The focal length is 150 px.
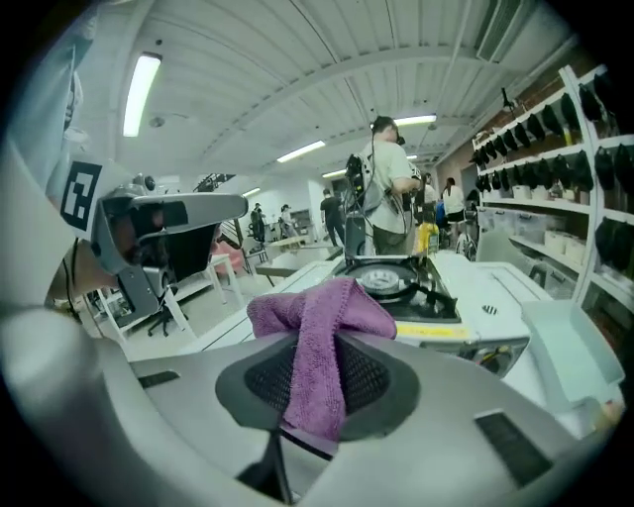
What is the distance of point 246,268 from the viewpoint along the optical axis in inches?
134.00

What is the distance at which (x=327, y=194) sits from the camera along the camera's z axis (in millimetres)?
3864

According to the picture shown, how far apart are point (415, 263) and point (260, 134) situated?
3.697m

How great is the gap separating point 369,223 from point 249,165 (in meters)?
4.654

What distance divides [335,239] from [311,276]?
360.6 cm

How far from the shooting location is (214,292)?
2.509m

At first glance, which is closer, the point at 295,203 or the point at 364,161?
the point at 364,161

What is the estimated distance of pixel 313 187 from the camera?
212.52 inches

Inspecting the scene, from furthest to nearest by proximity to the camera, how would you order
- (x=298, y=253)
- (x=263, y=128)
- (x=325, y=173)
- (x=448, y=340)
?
(x=325, y=173) → (x=263, y=128) → (x=298, y=253) → (x=448, y=340)

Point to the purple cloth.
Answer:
(319, 320)

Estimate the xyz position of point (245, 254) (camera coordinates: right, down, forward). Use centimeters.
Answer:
(-167.0, -2.0, 315.4)

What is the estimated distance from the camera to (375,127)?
901 mm

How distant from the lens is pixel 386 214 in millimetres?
928

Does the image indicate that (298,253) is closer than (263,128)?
Yes

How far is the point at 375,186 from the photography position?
89.3cm

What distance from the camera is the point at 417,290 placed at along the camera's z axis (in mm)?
206

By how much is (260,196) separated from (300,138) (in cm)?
333.9

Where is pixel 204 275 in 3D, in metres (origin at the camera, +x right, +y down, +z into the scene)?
(-2.621, 0.453, 2.909)
